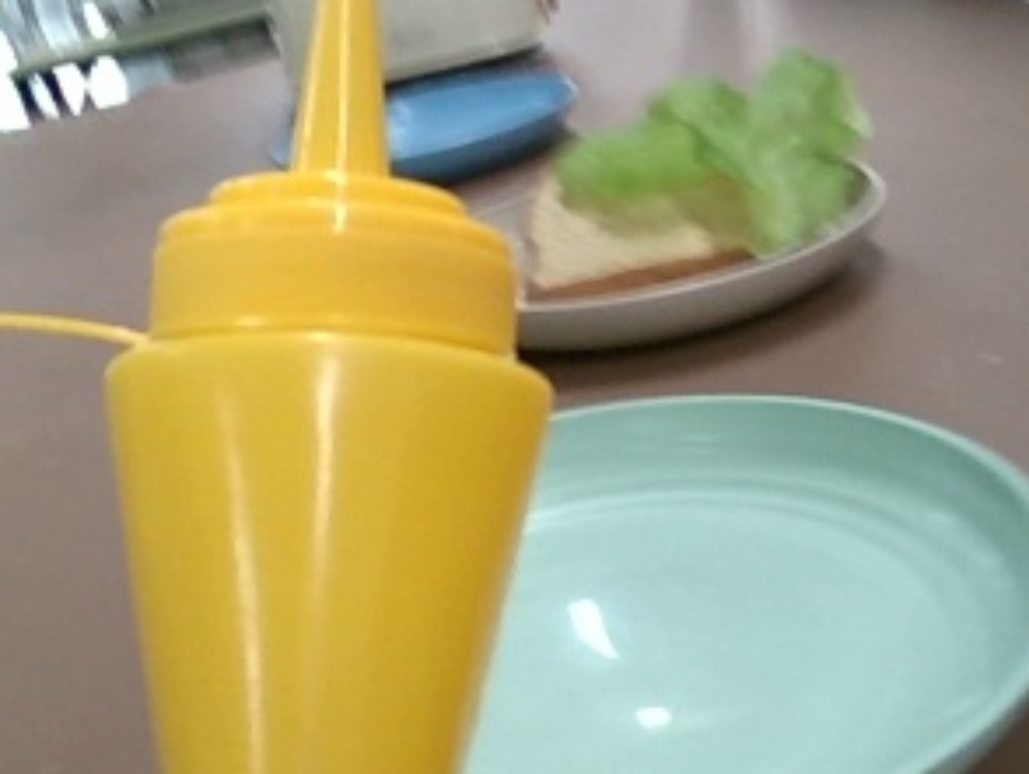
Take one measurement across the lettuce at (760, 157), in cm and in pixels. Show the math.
Physical size ~ 12.0 cm
Opposite edges: (580, 209), (866, 128)
Apparent size = sqrt((866 - 580)**2 + (209 - 128)**2) = 297 px
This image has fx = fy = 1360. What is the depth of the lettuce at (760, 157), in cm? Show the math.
Depth = focal length * physical size / apparent size = 1360 * 12.0 / 297 = 54.9 cm
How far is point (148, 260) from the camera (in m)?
0.81
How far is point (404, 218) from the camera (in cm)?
12.4
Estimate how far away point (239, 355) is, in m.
0.12
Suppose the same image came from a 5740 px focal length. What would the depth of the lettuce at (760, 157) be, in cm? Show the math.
Depth = focal length * physical size / apparent size = 5740 * 12.0 / 297 = 231.9 cm
